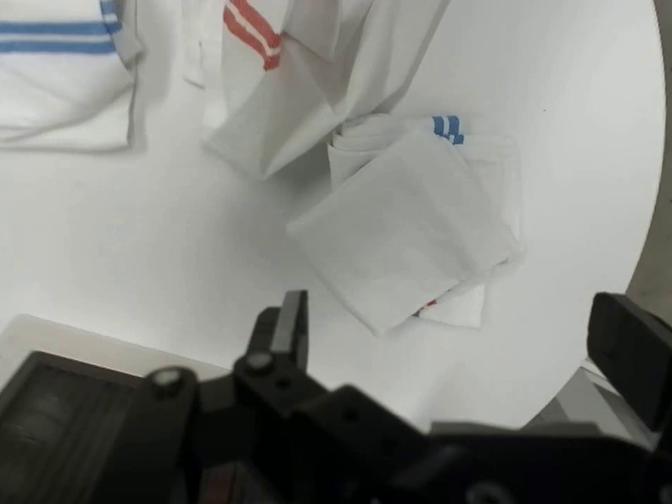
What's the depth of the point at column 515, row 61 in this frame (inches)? 18.1 in
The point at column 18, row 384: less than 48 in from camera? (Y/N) Y
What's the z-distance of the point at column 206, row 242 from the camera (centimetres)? 53.7 cm
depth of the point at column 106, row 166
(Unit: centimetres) 50.0 cm
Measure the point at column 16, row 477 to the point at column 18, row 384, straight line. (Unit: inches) 4.0 in
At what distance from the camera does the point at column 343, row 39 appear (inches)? 16.1 in
